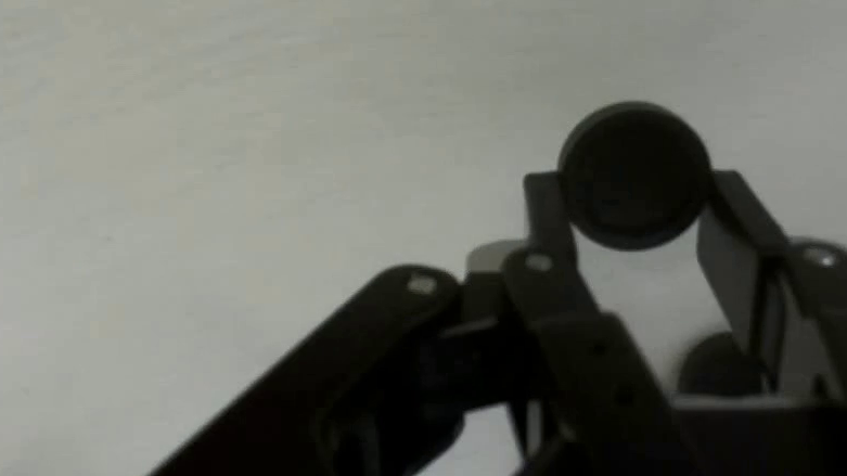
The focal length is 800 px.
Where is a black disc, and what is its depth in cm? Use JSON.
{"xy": [636, 163], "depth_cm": 15.6}
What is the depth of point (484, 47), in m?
0.194
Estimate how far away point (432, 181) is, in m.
0.205
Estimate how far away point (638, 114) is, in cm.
15.5
